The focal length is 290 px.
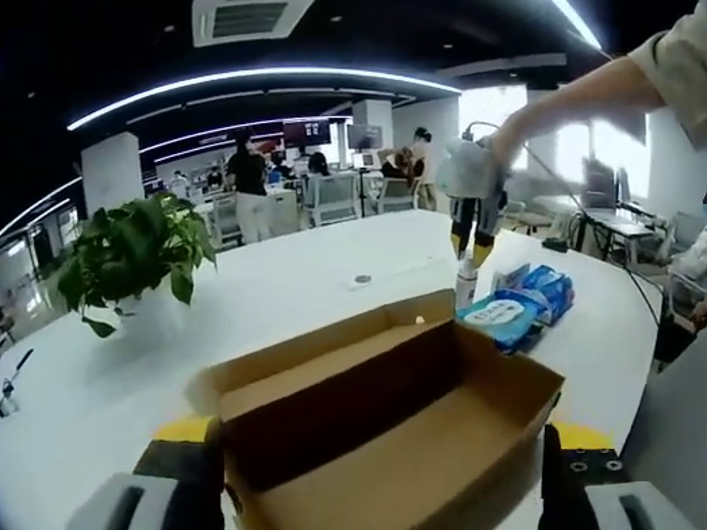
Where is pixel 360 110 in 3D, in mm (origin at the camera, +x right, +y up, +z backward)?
(66, 3566, -5873)

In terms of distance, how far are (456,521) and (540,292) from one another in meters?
0.414

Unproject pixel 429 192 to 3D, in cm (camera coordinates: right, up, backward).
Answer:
(101.0, 100.2, -371.8)

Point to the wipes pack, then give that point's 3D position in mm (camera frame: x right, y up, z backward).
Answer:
(514,308), at (249, -65, -389)

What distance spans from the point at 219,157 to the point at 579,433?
22.936ft

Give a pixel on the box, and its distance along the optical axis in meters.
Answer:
(385,441), 0.261 meters

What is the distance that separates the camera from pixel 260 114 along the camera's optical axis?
555.7 centimetres

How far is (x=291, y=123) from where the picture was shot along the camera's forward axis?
9.927 ft

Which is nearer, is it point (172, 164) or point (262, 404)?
point (262, 404)

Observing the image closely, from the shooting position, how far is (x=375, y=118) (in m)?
5.829

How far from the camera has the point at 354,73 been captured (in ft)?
12.833

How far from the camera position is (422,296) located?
38.7 centimetres

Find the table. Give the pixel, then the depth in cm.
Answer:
[277,292], 64.3 cm

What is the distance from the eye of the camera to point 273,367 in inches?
14.59

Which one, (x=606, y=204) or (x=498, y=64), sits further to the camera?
(x=498, y=64)

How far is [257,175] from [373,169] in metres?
1.697

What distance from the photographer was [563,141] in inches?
130.12

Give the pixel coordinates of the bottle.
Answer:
[467,285]

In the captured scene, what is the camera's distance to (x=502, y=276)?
488 mm

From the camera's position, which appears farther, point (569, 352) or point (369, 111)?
point (369, 111)

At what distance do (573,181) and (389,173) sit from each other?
2987mm
